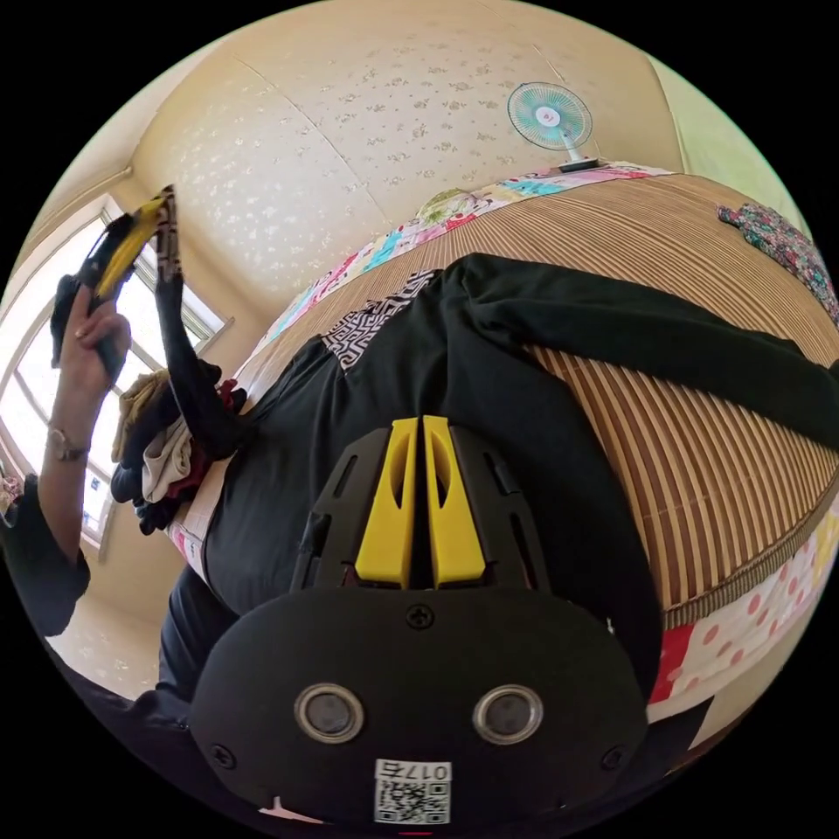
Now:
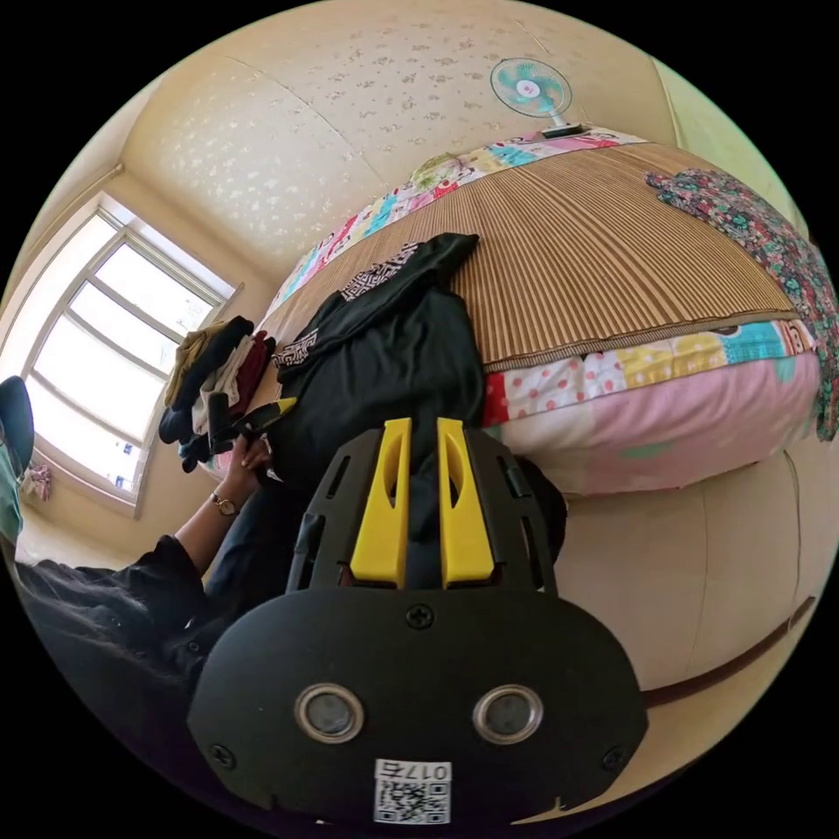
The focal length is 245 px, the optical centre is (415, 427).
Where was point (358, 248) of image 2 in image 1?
[355, 285]
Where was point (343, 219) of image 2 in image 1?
[342, 257]
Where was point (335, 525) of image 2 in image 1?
on the gripper
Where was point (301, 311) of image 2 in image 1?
[279, 358]
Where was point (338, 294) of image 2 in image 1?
[319, 339]
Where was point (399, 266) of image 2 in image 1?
[406, 300]
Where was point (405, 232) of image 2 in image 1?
[413, 264]
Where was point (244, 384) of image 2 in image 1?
[199, 449]
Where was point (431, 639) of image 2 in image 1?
on the gripper
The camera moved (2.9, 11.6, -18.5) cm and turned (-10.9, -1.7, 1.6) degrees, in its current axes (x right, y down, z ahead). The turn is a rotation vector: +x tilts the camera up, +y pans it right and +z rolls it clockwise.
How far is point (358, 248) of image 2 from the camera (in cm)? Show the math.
Same point in image 1: (355, 285)
Lens distortion: too large to triangulate
Depth ≈ 78.1 cm
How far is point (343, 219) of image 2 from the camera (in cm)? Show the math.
Same point in image 1: (342, 257)
Lens distortion: too large to triangulate
Depth ≈ 132.6 cm
